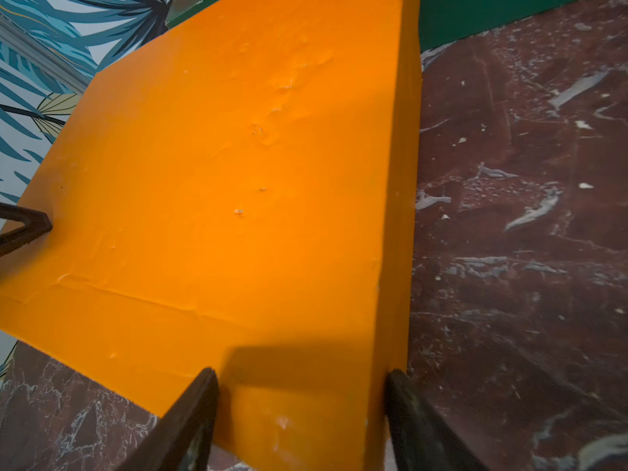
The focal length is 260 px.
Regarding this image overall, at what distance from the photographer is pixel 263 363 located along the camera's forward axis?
0.283ft

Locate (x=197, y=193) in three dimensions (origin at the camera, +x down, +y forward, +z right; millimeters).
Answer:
(-21, 134, -61)

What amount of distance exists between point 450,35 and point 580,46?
0.290 ft

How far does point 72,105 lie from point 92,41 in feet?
0.527

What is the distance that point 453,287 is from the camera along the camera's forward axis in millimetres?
182

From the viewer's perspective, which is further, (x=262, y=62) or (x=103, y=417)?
(x=103, y=417)

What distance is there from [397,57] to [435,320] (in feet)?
0.480

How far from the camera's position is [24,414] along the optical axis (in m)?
0.353

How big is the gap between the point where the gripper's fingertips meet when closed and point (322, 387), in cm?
2.1

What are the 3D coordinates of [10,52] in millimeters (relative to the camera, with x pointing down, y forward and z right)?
(-353, 506, -630)

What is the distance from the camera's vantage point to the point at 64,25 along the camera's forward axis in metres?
0.500

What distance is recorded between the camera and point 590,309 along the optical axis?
0.152 meters

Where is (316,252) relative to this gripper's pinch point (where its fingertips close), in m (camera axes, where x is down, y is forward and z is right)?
(-0.044, 0.000, 0.005)

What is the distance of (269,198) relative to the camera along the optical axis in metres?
0.114

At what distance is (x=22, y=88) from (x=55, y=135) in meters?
0.093

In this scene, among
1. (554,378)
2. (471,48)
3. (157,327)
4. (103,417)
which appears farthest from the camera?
(103,417)

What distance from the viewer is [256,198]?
117mm

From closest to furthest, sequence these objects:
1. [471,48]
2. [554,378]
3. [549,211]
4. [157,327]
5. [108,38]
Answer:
1. [157,327]
2. [554,378]
3. [549,211]
4. [471,48]
5. [108,38]

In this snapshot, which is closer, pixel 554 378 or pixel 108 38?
pixel 554 378

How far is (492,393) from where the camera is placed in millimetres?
158

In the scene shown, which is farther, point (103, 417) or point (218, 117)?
point (103, 417)

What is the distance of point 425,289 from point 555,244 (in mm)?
77

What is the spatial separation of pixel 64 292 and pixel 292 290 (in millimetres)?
160

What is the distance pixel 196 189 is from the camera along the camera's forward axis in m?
0.136

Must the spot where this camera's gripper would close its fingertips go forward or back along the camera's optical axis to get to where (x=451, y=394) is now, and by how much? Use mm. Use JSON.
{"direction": "forward", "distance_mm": 69}

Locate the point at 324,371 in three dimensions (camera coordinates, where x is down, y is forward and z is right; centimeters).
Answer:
(3.7, 7.9, 0.3)

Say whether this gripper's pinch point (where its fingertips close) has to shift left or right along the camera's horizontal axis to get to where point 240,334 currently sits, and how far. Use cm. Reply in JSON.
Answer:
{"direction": "left", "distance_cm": 2.2}
